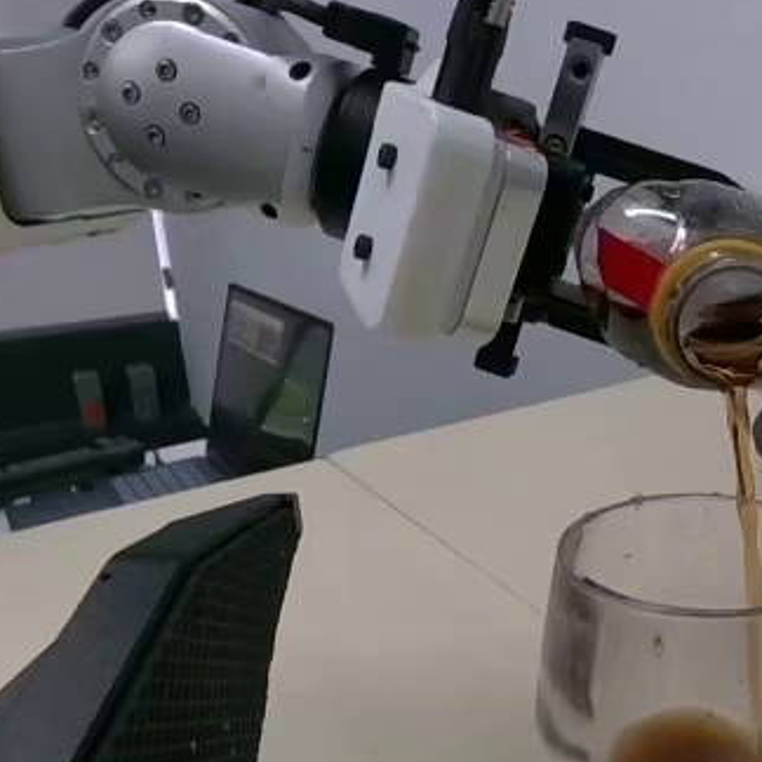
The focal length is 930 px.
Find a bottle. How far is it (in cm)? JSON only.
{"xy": [709, 283], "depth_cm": 18.9}
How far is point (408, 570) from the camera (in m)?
0.537
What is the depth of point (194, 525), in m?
0.083
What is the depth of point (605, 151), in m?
0.242
